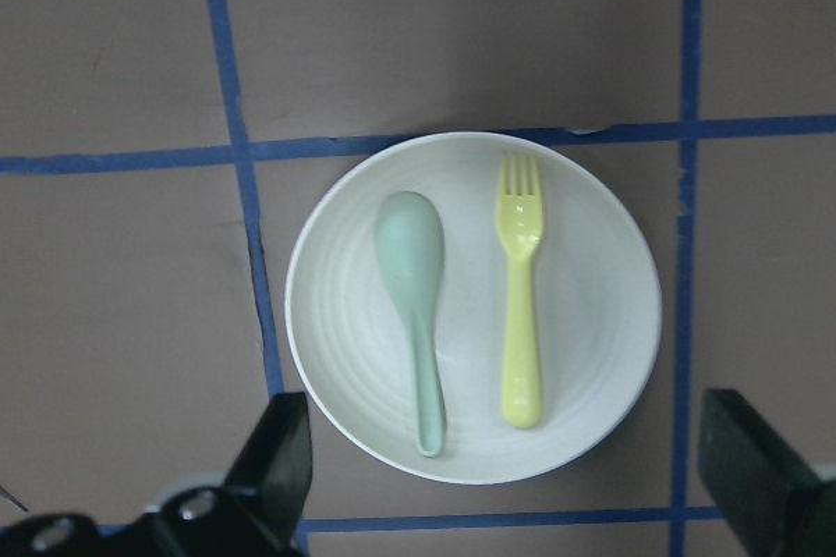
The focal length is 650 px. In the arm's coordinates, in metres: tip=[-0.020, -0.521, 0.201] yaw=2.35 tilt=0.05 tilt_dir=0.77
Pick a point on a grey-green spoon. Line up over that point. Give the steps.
Grey-green spoon: pixel (407, 230)
Where the gripper would land: (486, 218)
Gap right in the picture ≈ -0.043 m
Gap up in the picture ≈ -0.002 m
Picture right, in the arm's axes = (cos(yaw), sin(yaw)) = (cos(2.35), sin(2.35)) = (-0.703, 0.711)
Picture up, in the arm's axes = (-sin(yaw), cos(yaw)) = (-0.711, -0.703)
Move = gap right * picture right + gap up * picture up = -0.043 * (-0.703, 0.711) + (-0.002) * (-0.711, -0.703) = (0.032, -0.029) m
New position = tip + move = (-0.020, -0.521) + (0.032, -0.029) = (0.012, -0.550) m
Length of the move = sqrt(0.032^2 + (-0.029)^2) = 0.043 m
Lined up already (within 0.02 m)? 0.043 >= 0.02, so no
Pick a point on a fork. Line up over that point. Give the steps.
Fork: pixel (519, 199)
Where the gripper would land: (486, 218)
Gap right in the picture ≈ 0.018 m
Gap up in the picture ≈ 0.012 m
Picture right, in the arm's axes = (cos(yaw), sin(yaw)) = (cos(2.35), sin(2.35)) = (-0.703, 0.711)
Picture up, in the arm's axes = (-sin(yaw), cos(yaw)) = (-0.711, -0.703)
Move = gap right * picture right + gap up * picture up = 0.018 * (-0.703, 0.711) + 0.012 * (-0.711, -0.703) = (-0.021, 0.004) m
New position = tip + move = (-0.020, -0.521) + (-0.021, 0.004) = (-0.041, -0.517) m
Length of the move = sqrt((-0.021)^2 + 0.004^2) = 0.021 m
Lined up already (within 0.02 m)? 0.021 >= 0.02, so no
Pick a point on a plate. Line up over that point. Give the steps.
Plate: pixel (595, 272)
Where the gripper would land: (486, 218)
Gap right in the picture ≈ 0.061 m
Gap up in the picture ≈ -0.032 m
Picture right, in the arm's axes = (cos(yaw), sin(yaw)) = (cos(2.35), sin(2.35)) = (-0.703, 0.711)
Picture up, in the arm's axes = (-sin(yaw), cos(yaw)) = (-0.711, -0.703)
Move = gap right * picture right + gap up * picture up = 0.061 * (-0.703, 0.711) + (-0.032) * (-0.711, -0.703) = (-0.020, 0.066) m
New position = tip + move = (-0.020, -0.521) + (-0.020, 0.066) = (-0.040, -0.455) m
Length of the move = sqrt((-0.020)^2 + 0.066^2) = 0.069 m
Lined up already (within 0.02 m)? 0.069 >= 0.02, so no
